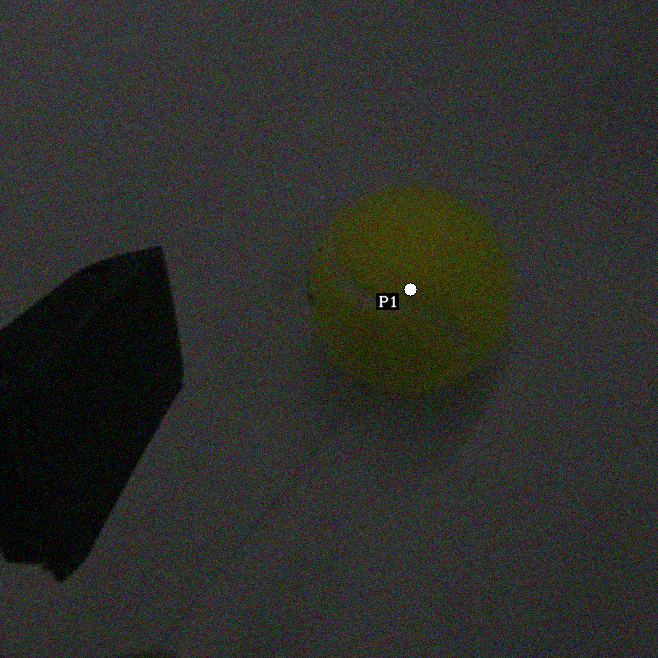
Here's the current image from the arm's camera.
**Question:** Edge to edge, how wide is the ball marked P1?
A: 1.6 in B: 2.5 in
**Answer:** B

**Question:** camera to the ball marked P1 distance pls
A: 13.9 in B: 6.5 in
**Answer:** B

